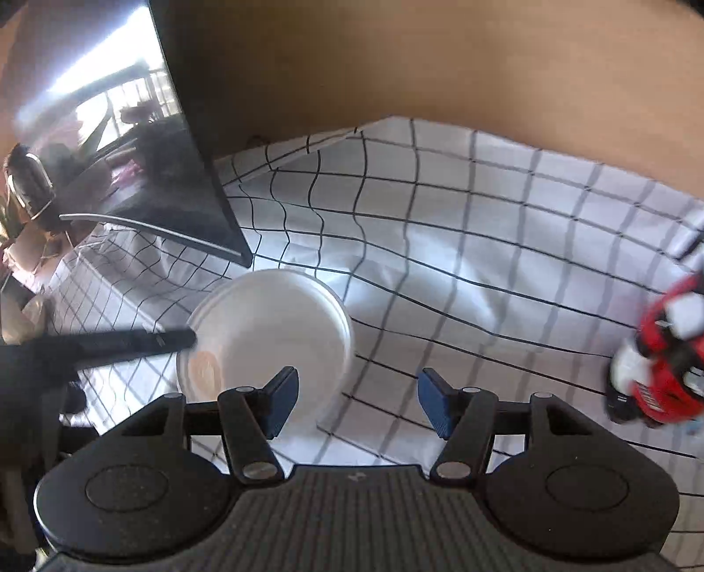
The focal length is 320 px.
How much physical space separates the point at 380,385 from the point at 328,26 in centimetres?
30.6

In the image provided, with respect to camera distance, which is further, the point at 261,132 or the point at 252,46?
the point at 261,132

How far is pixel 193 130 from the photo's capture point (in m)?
0.186

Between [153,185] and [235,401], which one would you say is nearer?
[235,401]

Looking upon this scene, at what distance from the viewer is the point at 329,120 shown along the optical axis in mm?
262

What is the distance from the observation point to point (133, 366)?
11.53 inches

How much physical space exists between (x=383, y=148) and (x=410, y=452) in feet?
0.831

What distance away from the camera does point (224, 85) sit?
27.1 cm

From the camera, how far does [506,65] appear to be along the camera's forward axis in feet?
0.534

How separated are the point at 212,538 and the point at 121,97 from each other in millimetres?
303

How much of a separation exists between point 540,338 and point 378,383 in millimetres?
149

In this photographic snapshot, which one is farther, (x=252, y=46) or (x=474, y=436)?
(x=252, y=46)

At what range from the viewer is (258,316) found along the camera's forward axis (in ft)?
0.921

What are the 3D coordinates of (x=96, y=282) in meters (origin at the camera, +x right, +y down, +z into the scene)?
(-0.393, -0.021, 0.383)

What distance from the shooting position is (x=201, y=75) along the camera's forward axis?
0.880ft

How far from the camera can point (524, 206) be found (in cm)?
24.2

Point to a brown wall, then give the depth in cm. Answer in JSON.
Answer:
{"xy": [440, 66], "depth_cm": 18.6}

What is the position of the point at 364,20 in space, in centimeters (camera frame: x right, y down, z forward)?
(0.6, -20.2, 17.8)
